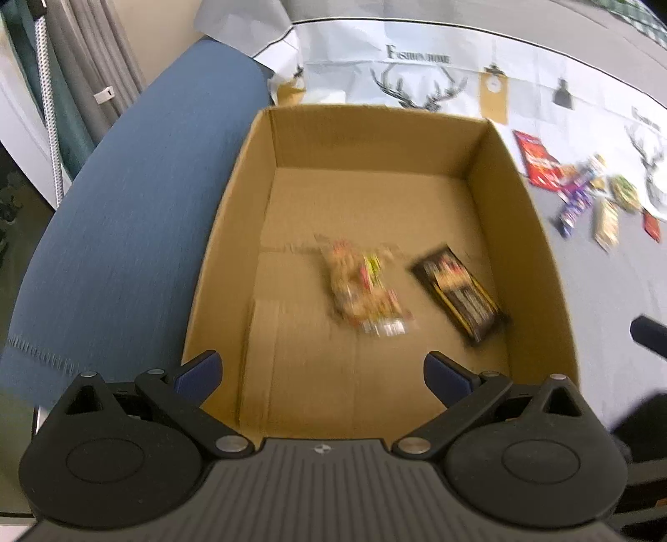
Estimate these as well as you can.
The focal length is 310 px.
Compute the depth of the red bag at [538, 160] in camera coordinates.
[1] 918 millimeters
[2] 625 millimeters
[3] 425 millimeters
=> 3
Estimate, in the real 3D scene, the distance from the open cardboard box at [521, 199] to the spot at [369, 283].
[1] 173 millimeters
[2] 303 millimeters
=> 1
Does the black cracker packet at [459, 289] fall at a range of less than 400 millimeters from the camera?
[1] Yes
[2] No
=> 1
